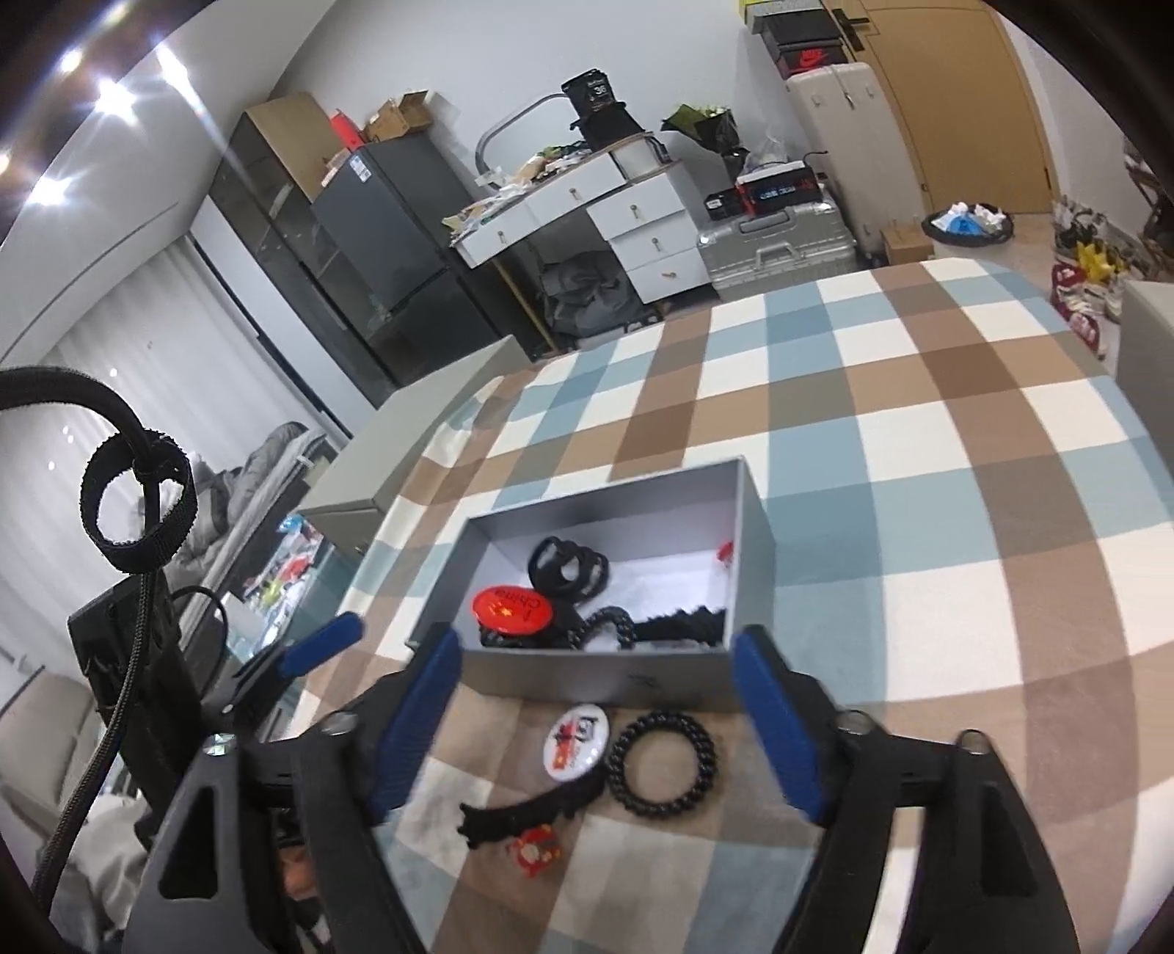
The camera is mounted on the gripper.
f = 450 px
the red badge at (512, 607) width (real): 4.3 cm
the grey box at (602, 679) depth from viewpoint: 18.2 cm
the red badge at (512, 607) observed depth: 23.2 cm
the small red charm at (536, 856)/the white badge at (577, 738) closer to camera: The small red charm
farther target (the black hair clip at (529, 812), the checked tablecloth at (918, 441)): The checked tablecloth
